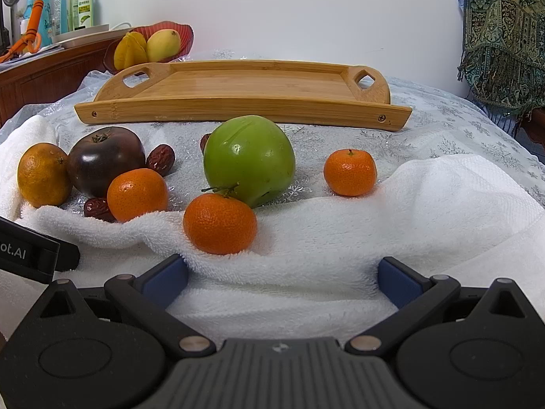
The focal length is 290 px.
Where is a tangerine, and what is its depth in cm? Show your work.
Pixel: (220, 223)
Edges: (183, 215), (255, 235)
Size in the image = √((255 - 183)² + (235 - 215)²) = 75 px
Actual size ≈ 3.9 cm
Distance = focal length × actual size / size in the image = 290 × 3.9 / 75 = 15.1 cm
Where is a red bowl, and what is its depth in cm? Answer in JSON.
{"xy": [185, 34], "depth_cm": 56.8}
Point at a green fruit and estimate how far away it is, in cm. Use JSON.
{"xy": [250, 160], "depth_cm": 15.7}
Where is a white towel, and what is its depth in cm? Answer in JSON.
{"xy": [442, 213], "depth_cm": 17.4}
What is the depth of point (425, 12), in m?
0.60
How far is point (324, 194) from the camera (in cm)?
19.7
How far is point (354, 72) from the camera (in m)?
0.42
